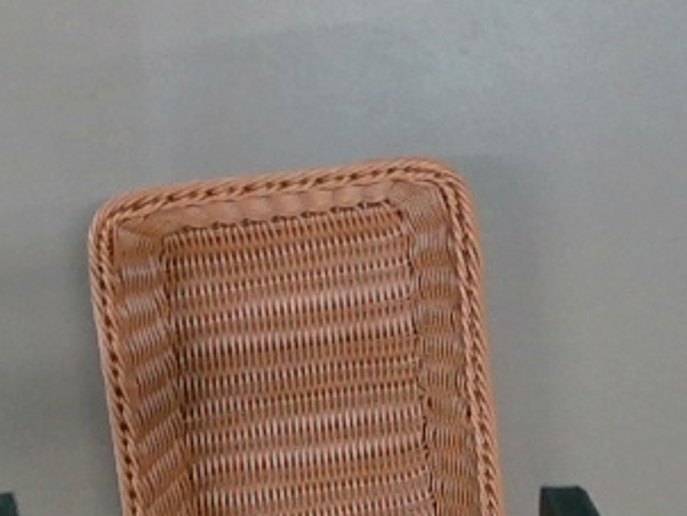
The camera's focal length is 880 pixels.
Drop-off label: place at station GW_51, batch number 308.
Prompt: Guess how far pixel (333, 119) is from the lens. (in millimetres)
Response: Roughly 602 mm.

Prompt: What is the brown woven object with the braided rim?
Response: A basket

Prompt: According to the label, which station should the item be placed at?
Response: It should be placed at station GW_51.

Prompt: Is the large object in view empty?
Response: Yes, it looks empty.

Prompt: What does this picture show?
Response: An empty brown woven basket with a braided rim sits on a plain grey surface, with dark gripper tips at the bottom edges.

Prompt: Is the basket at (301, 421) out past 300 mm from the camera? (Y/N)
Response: Y.

